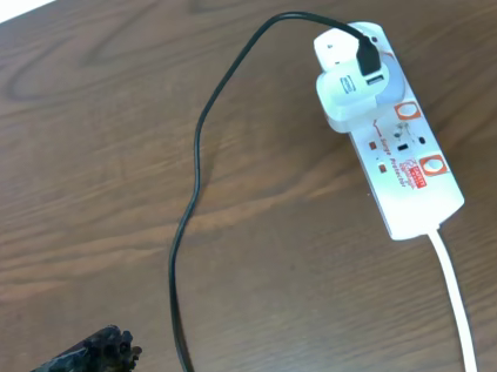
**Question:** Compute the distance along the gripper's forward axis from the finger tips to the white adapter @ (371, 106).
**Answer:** 24.1 cm

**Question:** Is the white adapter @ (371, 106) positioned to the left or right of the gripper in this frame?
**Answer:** right

